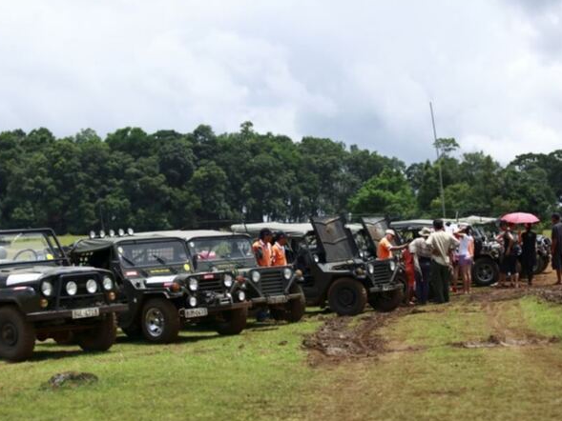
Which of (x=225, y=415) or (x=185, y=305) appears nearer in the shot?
(x=225, y=415)

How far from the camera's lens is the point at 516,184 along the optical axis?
63.2 metres

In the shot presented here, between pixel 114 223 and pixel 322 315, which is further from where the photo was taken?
pixel 114 223

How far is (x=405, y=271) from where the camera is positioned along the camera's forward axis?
21.1 metres

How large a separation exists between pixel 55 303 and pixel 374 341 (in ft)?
14.7

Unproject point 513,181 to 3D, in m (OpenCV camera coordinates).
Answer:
(15.09, -1.89, 63.55)

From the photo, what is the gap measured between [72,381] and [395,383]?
3369 millimetres

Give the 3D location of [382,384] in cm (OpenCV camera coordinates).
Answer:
(102, 175, 983)

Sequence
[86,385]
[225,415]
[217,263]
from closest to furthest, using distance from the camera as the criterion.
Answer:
[225,415] < [86,385] < [217,263]

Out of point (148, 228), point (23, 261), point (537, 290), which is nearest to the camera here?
point (23, 261)

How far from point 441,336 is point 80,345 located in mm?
5277

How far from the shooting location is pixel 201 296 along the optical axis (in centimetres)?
1512

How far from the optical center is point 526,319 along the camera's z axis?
622 inches

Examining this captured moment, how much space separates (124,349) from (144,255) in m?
2.26

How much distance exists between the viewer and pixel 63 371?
1141 centimetres

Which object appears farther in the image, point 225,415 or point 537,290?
point 537,290

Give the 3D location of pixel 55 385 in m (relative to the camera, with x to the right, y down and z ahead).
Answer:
(-2.34, 1.82, 10.14)

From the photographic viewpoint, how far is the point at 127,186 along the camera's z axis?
76.4 metres

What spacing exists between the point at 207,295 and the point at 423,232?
869 centimetres

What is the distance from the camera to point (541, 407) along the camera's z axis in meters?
8.20

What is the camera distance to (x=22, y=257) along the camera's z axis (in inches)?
568

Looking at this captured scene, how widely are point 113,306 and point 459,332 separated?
196 inches

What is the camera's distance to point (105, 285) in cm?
1370
